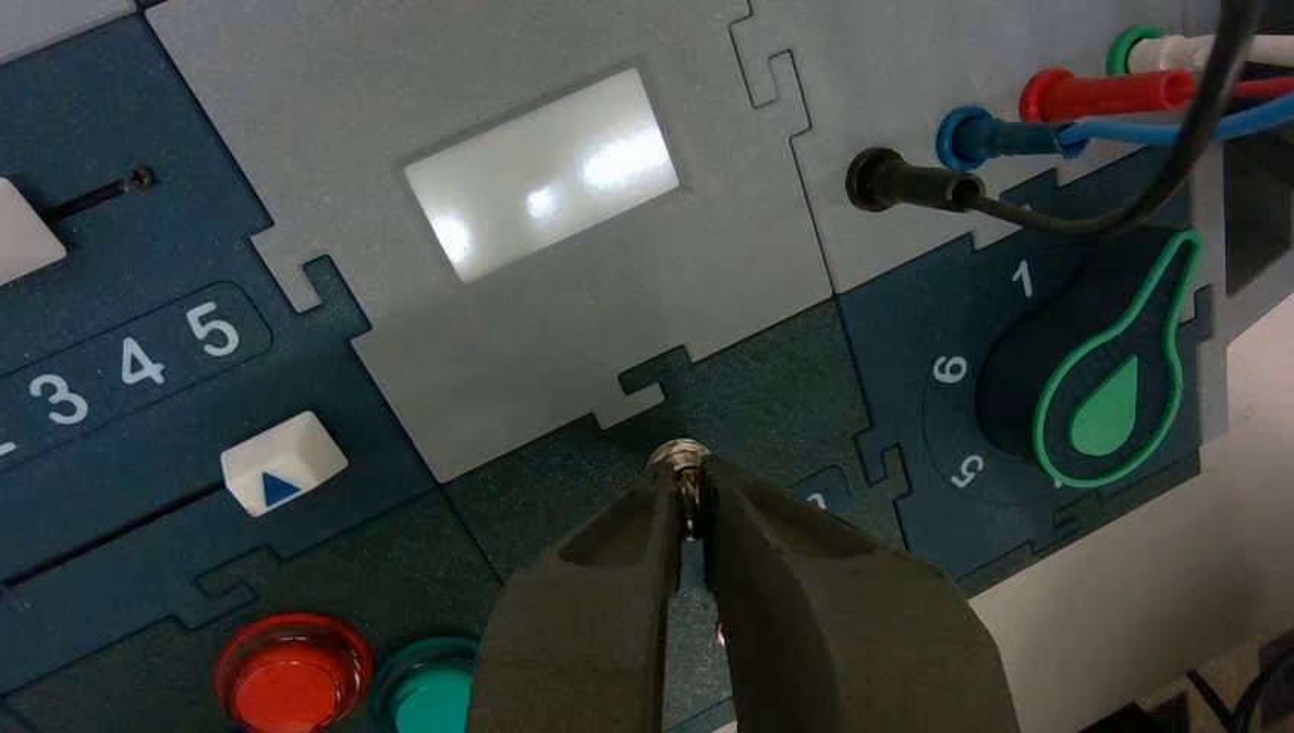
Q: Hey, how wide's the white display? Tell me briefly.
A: 1.0 in or so.
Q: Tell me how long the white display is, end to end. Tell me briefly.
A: I'd put the white display at 1.9 in.
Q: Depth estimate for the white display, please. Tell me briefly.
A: Roughly 5.0 in from the viewpoint.
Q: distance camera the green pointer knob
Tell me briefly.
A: The green pointer knob sits about 6.1 in away.
